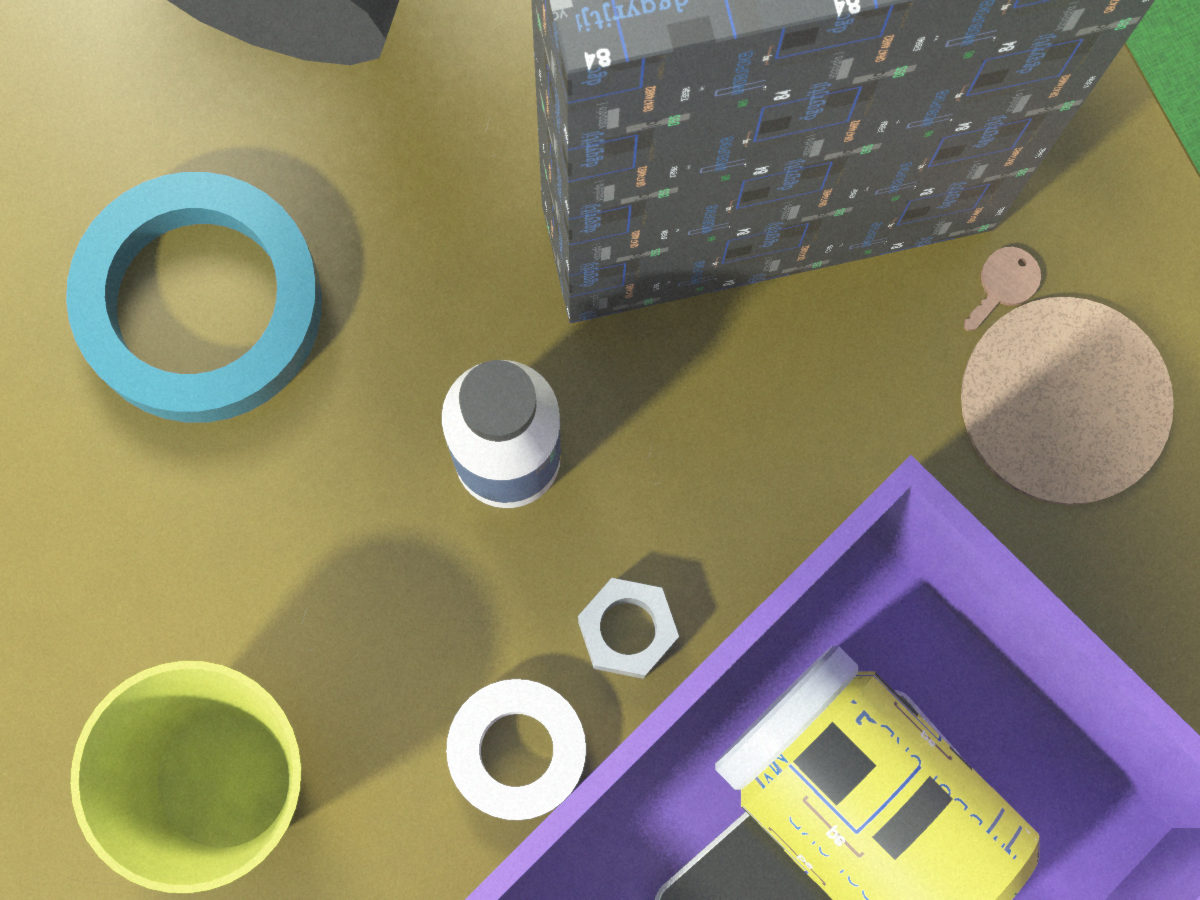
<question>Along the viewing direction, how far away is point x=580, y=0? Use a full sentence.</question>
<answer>Point x=580, y=0 has a depth from the camera of 61.2 cm.</answer>
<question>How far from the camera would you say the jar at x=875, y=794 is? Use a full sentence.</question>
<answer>The estimated depth of the jar at x=875, y=794 from the camera is 79.1 cm.</answer>
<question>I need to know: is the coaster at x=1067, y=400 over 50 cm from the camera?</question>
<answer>yes</answer>
